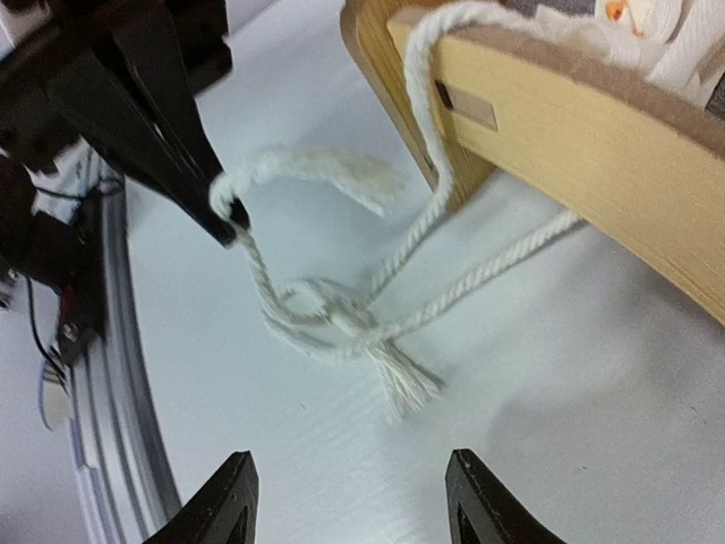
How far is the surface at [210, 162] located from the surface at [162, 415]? approx. 18.2 cm
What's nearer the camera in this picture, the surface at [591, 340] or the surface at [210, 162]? the surface at [210, 162]
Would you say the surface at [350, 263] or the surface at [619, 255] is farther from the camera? the surface at [350, 263]
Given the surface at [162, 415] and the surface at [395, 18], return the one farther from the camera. the surface at [162, 415]
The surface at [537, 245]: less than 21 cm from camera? yes
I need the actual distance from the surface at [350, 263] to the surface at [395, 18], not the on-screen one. approx. 12.1 cm
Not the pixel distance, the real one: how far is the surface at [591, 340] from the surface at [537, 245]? approx. 4.6 cm
